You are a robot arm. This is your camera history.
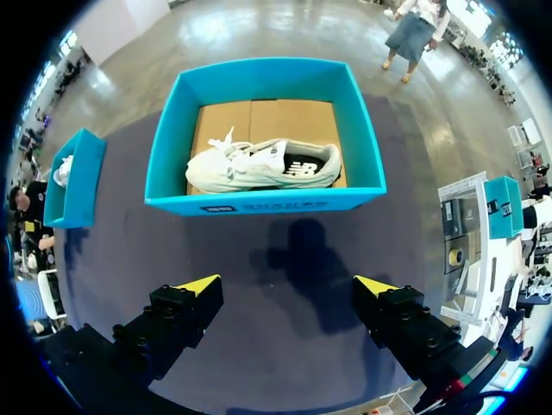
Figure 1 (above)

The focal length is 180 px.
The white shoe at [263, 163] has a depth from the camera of 25.7 cm.
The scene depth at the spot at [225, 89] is 34.4 cm.
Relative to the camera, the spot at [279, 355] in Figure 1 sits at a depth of 32.1 cm.
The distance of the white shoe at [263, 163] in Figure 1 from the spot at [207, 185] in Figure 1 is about 12.2 cm.
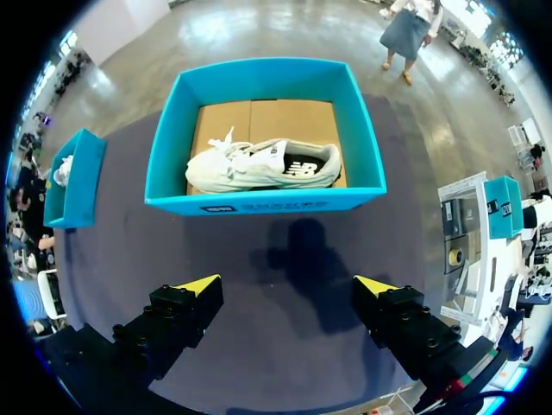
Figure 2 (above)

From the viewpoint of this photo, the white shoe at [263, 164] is 25.7 cm away.
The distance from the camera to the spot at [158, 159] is 24.3 cm.
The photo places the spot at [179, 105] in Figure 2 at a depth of 28.5 cm.
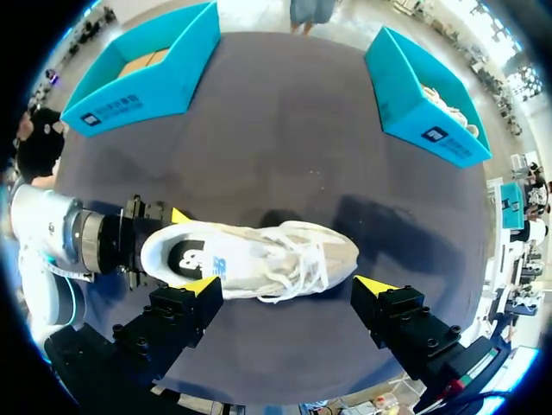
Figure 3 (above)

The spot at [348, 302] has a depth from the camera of 28.7 cm.
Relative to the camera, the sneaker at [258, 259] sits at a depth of 18.7 cm.
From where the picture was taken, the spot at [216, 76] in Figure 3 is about 28.9 cm away.
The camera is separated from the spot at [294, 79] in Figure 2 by 33.1 cm.
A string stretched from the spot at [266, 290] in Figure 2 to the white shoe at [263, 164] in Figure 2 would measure 24.2 cm.
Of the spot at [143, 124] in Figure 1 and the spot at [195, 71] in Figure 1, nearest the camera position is the spot at [195, 71] in Figure 1.
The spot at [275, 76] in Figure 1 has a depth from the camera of 32.4 cm.
